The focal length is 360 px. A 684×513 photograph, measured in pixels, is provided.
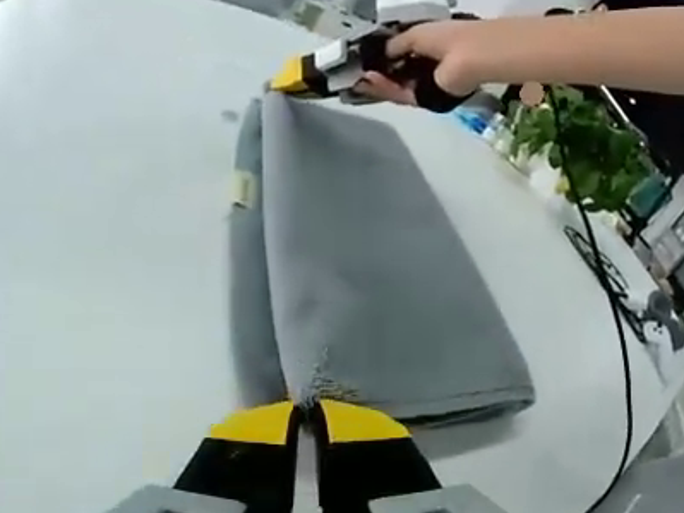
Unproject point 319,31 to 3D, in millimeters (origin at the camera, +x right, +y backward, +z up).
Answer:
(-149, -2321, 1656)

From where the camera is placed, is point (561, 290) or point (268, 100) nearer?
point (268, 100)

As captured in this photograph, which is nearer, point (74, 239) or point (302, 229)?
point (74, 239)

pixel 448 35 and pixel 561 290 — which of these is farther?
pixel 561 290

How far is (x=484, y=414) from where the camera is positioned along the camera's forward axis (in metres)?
0.210

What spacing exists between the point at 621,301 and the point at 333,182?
0.650 meters

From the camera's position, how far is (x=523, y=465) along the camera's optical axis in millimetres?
192

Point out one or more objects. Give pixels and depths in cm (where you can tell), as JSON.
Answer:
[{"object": "grey terry towel", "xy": [360, 275], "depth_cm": 20.7}, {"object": "leafy green potted plant", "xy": [585, 150], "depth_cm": 63.1}, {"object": "thin black cable", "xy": [621, 335]}]

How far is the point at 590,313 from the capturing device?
1.444 feet

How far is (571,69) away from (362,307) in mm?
199

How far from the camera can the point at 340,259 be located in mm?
209

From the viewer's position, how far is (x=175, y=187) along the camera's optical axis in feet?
0.718

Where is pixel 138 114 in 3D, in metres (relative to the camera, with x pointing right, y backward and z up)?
(-0.171, -0.254, 0.118)

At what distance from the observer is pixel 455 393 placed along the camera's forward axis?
0.583 feet

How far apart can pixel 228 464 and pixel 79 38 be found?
0.494m

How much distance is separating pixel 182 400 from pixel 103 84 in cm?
29.9

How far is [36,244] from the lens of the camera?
0.138 m

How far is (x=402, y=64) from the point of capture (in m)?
0.278
